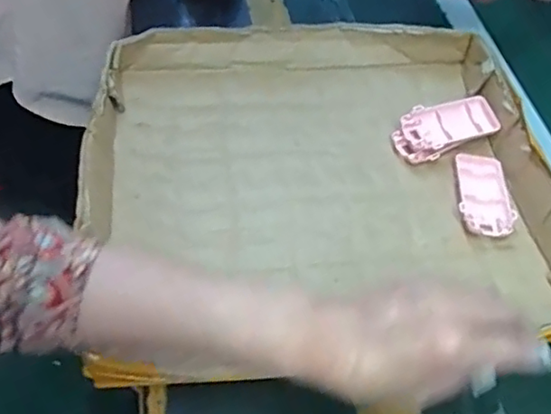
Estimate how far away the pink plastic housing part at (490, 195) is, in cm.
56.0
